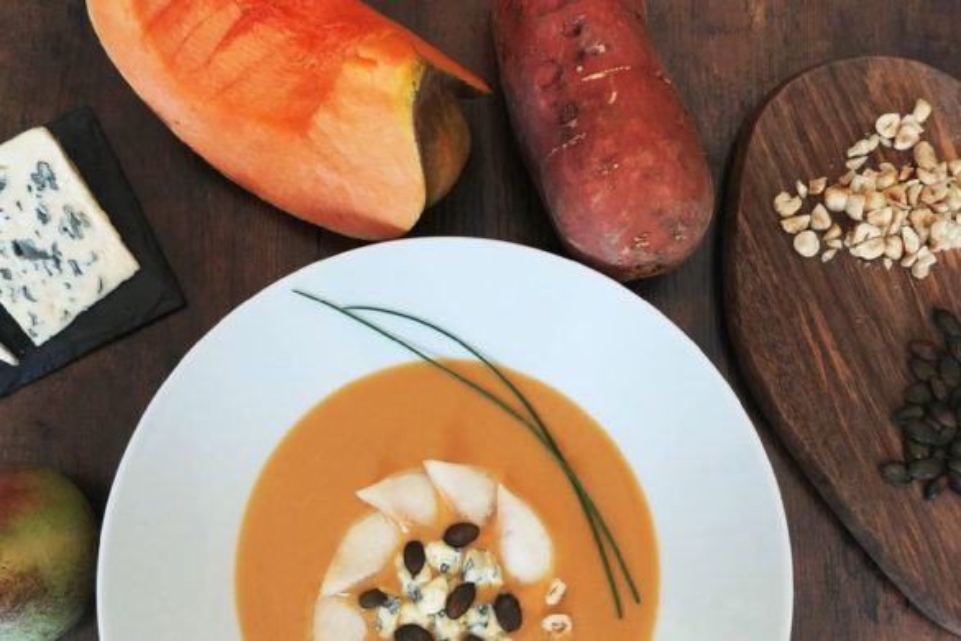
Along the viewing direction, how far away is the pear at (523, 539), in cm? Roughly is fine.
54 cm.
Give an estimate of the overall length of the pear at (523, 539). (in cm) Roughly is fine.
4 cm.
Before I do anything, I need to know how wide the pear at (523, 539) is. (in cm) Roughly is fine.
2 cm.
Quick question, how long is the green chive garnish at (528, 421), in cm? Roughly is fine.
17 cm.
Need depth of the green chive garnish at (528, 421) from the camera. (in cm) Roughly is fine.
55 cm.
